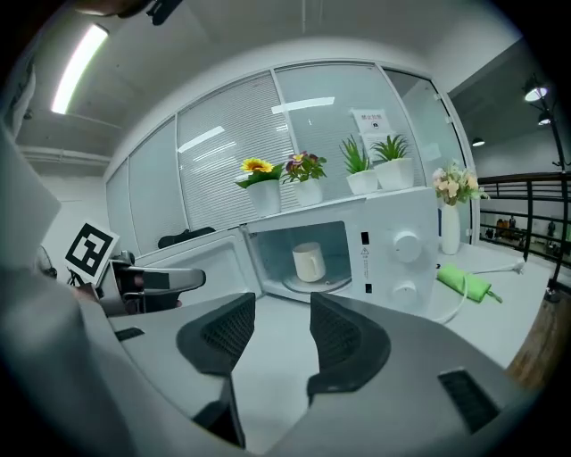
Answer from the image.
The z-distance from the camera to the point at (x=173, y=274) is 129 mm.
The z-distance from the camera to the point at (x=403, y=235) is 139 mm.
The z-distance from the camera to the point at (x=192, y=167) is 1017 mm.
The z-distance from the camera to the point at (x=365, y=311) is 65 mm.
